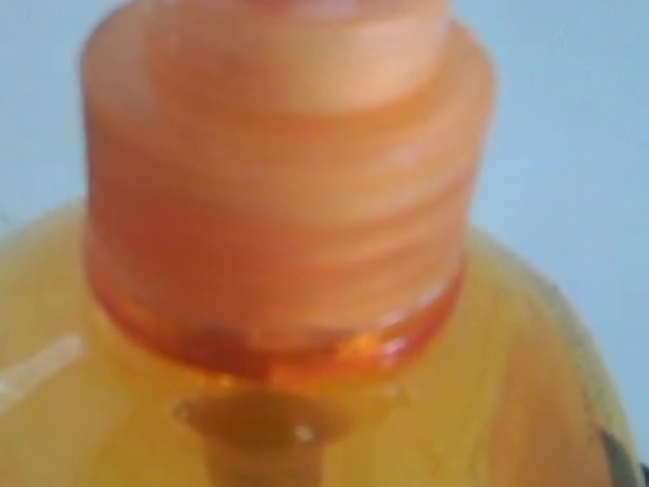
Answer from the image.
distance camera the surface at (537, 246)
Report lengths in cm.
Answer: 39.1 centimeters
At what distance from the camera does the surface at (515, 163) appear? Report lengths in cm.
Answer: 37.8 centimeters
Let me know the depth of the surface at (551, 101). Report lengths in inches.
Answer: 14.2 inches
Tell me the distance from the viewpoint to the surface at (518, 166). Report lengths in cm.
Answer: 37.8 centimeters
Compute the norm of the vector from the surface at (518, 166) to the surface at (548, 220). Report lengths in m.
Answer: 0.028 meters
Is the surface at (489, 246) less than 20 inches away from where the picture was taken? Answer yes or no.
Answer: yes
